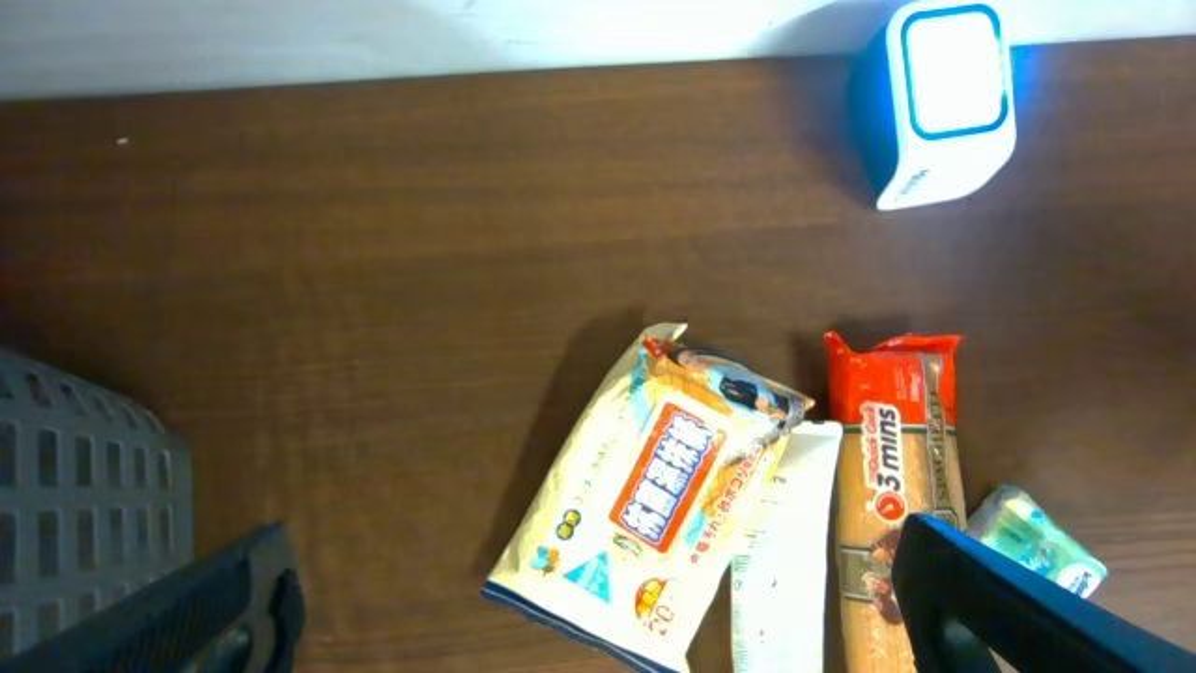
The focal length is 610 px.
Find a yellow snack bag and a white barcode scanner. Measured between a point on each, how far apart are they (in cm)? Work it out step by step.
Yellow snack bag: pixel (617, 558), depth: about 37.0 cm
White barcode scanner: pixel (931, 83), depth: about 41.1 cm
Offset in the image plane: about 37.6 cm
Depth offset = 41.1 - 37.0 = 4.1 cm
Straight-line distance = sqrt(offset in the image plane^2 + depth offset^2) = sqrt(37.6^2 + 4.1^2) = 37.8 cm
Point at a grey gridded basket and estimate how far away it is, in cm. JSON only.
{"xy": [94, 460], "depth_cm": 29.9}
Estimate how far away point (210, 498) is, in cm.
39.5
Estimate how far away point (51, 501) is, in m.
0.26
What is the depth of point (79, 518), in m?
0.28
